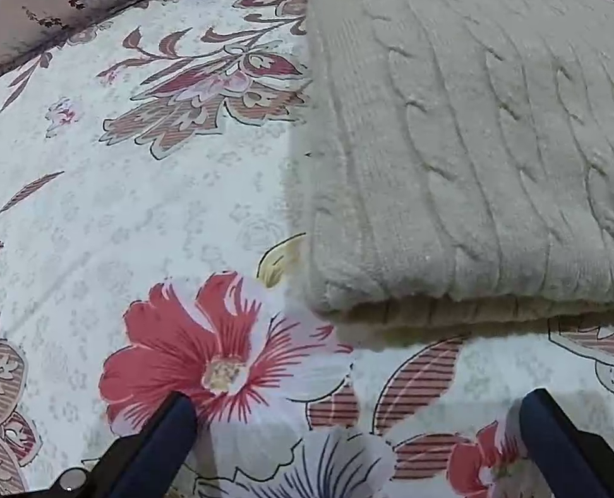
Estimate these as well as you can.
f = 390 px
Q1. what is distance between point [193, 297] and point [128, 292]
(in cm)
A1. 2.5 cm

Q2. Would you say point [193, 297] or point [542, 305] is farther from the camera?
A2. point [193, 297]

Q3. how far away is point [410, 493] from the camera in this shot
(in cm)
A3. 8.1 cm

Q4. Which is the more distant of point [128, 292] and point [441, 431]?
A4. point [128, 292]

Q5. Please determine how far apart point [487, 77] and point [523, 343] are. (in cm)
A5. 8.0 cm

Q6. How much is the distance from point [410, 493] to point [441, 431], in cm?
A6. 1.8 cm

